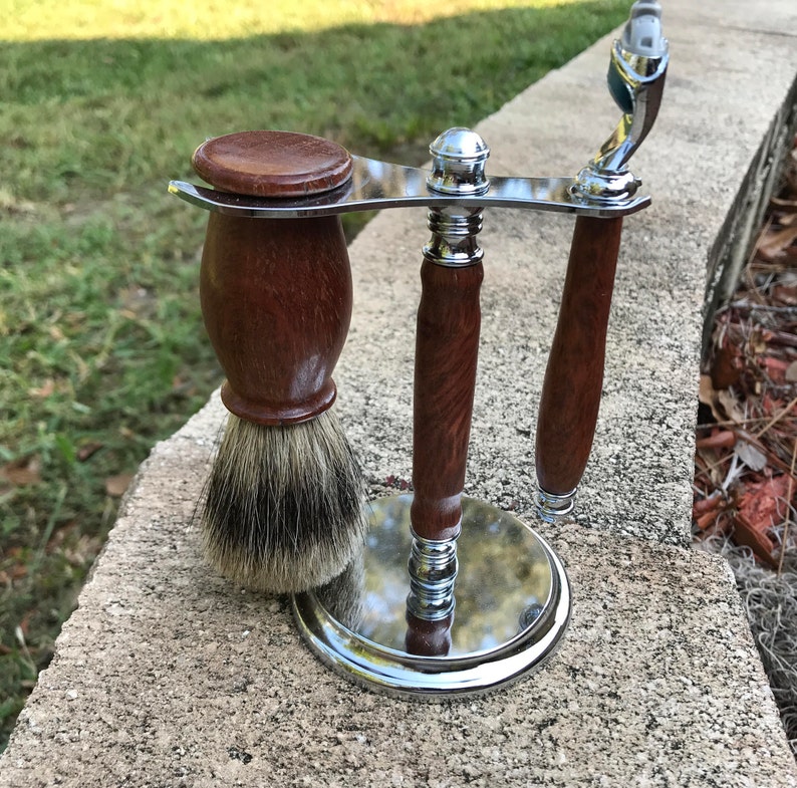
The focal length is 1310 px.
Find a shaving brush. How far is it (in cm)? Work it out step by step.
Pixel: (277, 368)
Endpoints: (269, 132), (285, 589)
Apparent span = sqrt((285 - 269)^2 + (589 - 132)^2) = 457 px
Physical span: about 11.2 cm
Distance from the camera = focal length * physical span / apparent span = 1310 * 11.2 / 457 = 32.1 cm
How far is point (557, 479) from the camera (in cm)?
34.5
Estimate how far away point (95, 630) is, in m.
0.358
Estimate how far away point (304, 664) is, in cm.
35.2
